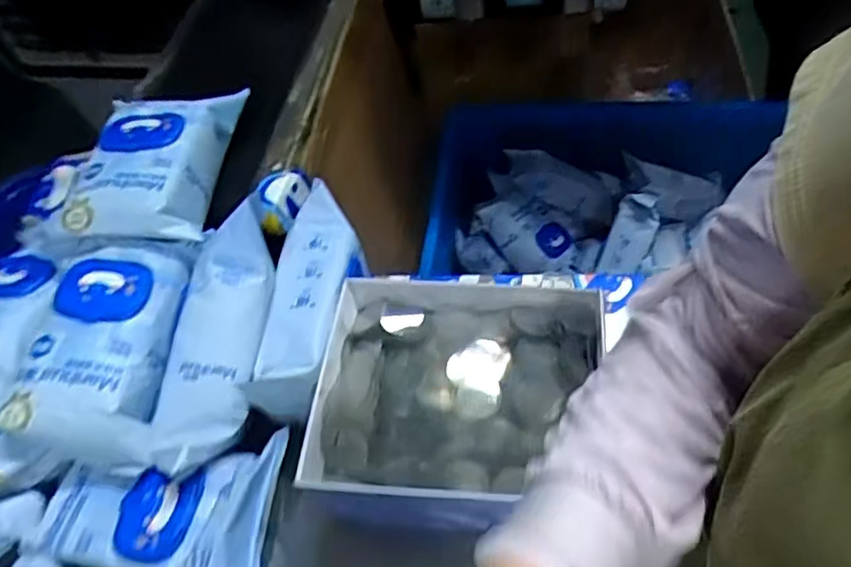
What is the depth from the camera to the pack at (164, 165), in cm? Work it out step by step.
Opposite edges: (62, 227), (249, 91)
Actual size across the view ≈ 24.2 cm
Size in pixels = sqrt((249 - 62)^2 + (227 - 91)^2) = 231 px
Focal length ≈ 650 px
Distance = focal length * actual size / size in pixels = 650 * 24.2 / 231 = 68.1 cm
